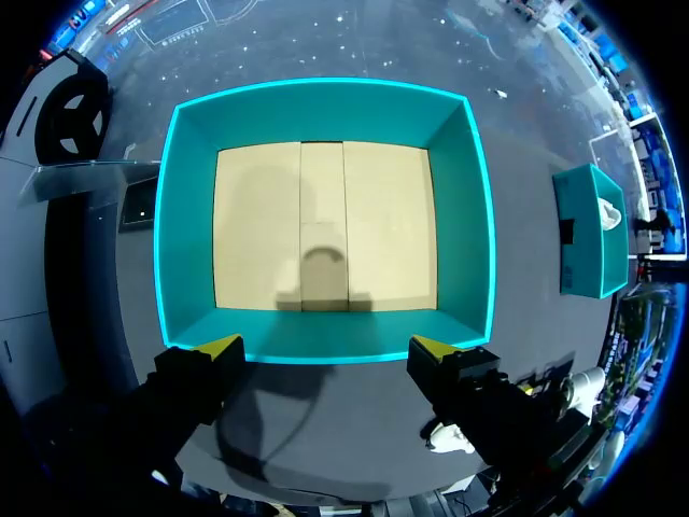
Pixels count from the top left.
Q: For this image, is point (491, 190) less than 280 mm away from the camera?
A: No
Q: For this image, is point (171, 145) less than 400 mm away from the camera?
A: Yes
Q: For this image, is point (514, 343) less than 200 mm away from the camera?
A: No
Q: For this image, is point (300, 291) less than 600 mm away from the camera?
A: Yes
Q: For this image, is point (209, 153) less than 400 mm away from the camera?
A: Yes
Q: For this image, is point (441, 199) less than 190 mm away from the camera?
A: No
